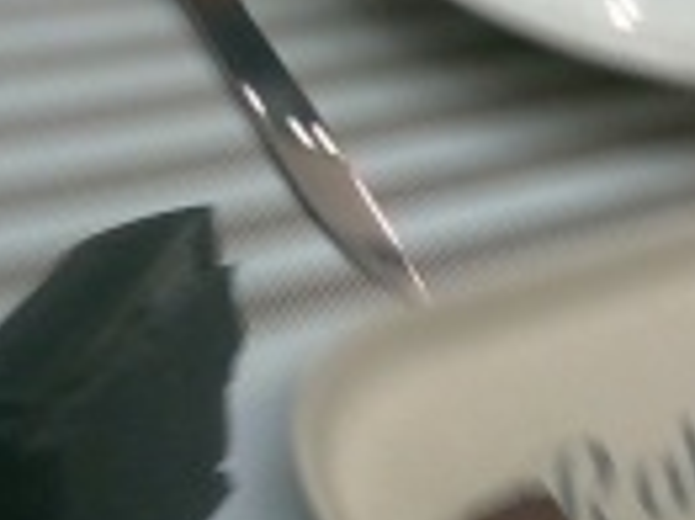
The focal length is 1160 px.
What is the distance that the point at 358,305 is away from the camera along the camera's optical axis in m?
0.240

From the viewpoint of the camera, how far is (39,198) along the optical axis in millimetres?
253

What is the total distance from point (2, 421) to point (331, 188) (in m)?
0.195

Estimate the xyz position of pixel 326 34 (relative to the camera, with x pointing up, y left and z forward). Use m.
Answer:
(0.059, 0.004, 0.304)

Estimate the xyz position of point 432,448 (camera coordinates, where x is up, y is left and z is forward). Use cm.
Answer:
(-3.5, -1.6, 21.4)

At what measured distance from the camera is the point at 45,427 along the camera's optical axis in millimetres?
70

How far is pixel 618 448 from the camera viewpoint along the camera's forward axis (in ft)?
0.713

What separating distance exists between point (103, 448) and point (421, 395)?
0.150 metres

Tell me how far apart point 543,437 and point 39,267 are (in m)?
0.105

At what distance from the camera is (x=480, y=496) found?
0.207 m

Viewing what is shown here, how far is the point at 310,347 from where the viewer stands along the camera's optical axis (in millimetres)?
232

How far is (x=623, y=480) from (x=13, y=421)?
162 mm

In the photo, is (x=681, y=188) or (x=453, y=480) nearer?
(x=453, y=480)

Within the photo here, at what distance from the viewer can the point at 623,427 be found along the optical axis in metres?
0.221

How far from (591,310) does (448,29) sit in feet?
0.349

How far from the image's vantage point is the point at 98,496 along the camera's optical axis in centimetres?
7.4

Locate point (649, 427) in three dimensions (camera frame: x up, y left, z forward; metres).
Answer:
(-0.033, -0.060, 0.221)

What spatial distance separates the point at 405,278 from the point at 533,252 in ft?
0.102

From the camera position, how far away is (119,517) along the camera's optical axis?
0.077 metres
